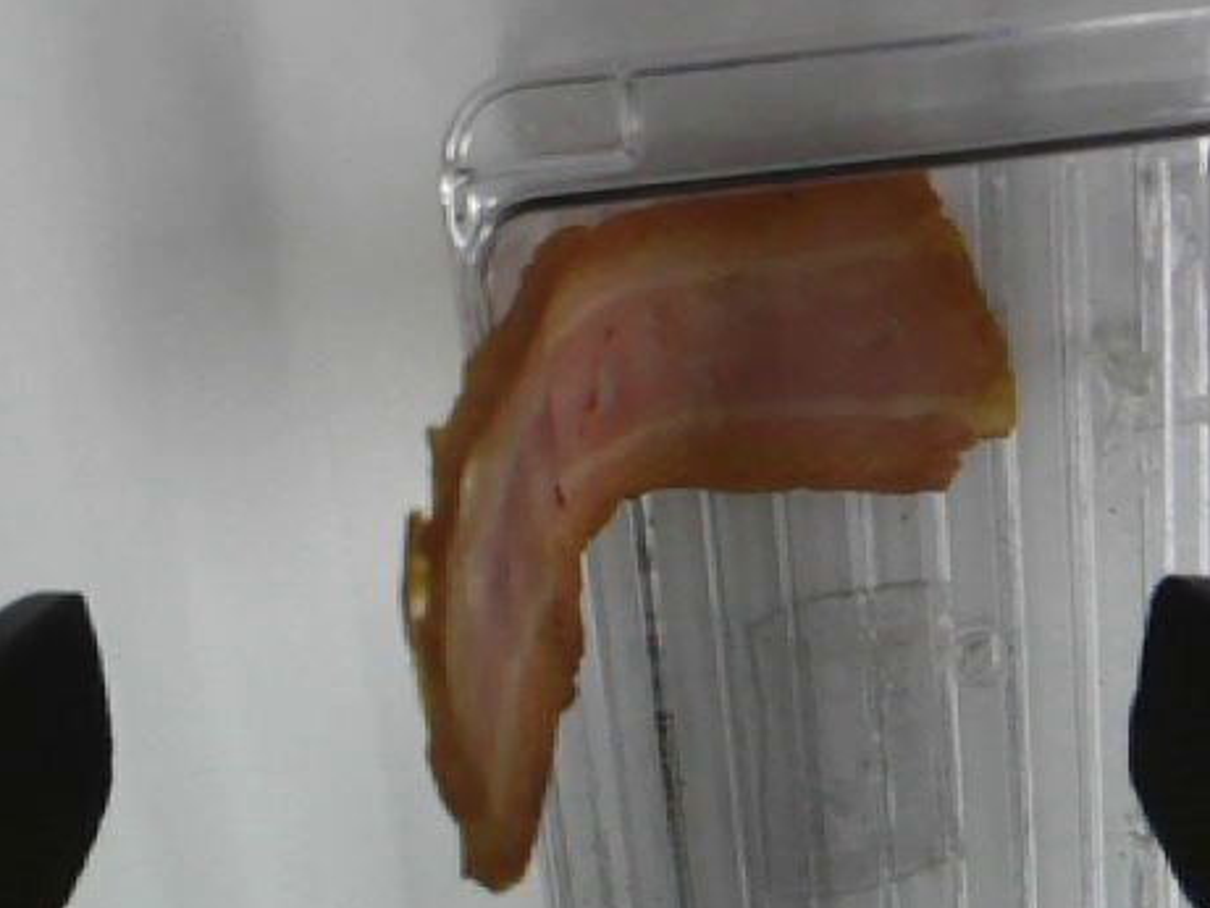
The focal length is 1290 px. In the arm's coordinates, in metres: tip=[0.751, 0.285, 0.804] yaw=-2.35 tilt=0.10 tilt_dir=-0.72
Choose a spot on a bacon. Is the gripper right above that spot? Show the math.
Bacon: pixel (786, 339)
Spot straight below the gripper: (614, 460)
Offset right in the image ~ 0.025 m
Offset up in the image ~ 0.015 m
Image right, in the arm's axes = (cos(yaw), sin(yaw)) = (cos(-2.35), sin(-2.35)) = (-0.703, -0.711)
Image up, in the arm's axes = (-sin(yaw), cos(yaw)) = (0.711, -0.703)
Move = offset right * image right + offset up * image up = 0.025 * (-0.703, -0.711) + 0.015 * (0.711, -0.703) = (-0.007, -0.028) m
New position = tip + move = (0.751, 0.285) + (-0.007, -0.028) = (0.744, 0.257) m
Length of the move = sqrt((-0.007)**2 + (-0.028)**2) = 0.029 m
Lined up (within 0.02 m)? 0.029 >= 0.02, so no
